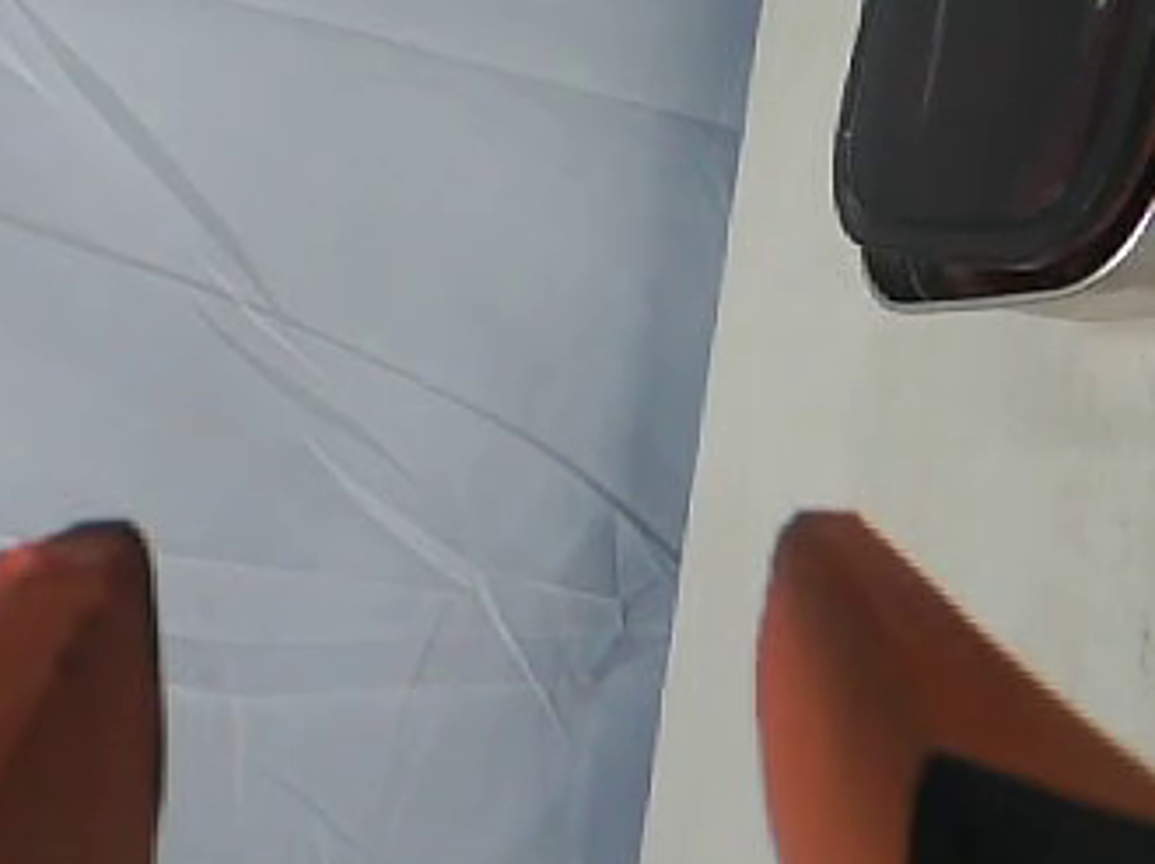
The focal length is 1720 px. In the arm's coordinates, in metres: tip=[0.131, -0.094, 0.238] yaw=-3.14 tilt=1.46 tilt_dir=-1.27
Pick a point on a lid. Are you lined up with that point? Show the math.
Lid: pixel (1009, 110)
Spot straight below the gripper: right of the picture
Gap right in the picture ≈ -0.096 m
Gap up in the picture ≈ 0.276 m
Picture right, in the arm's axes = (cos(yaw), sin(yaw)) = (cos(-3.14), sin(-3.14)) = (-1.000, -0.002)
Picture up, in the arm's axes = (-sin(yaw), cos(yaw)) = (0.002, -1.000)
Move = gap right · picture right + gap up · picture up = -0.096 · (-1.000, -0.002) + 0.276 · (0.002, -1.000) = (0.097, -0.276) m
New position = tip + move = (0.131, -0.094) + (0.097, -0.276) = (0.228, -0.370) m
Length of the move = √(0.097² + (-0.276)²) = 0.293 m
Lined up (within 0.02 m)? 0.293 ≥ 0.02, so no
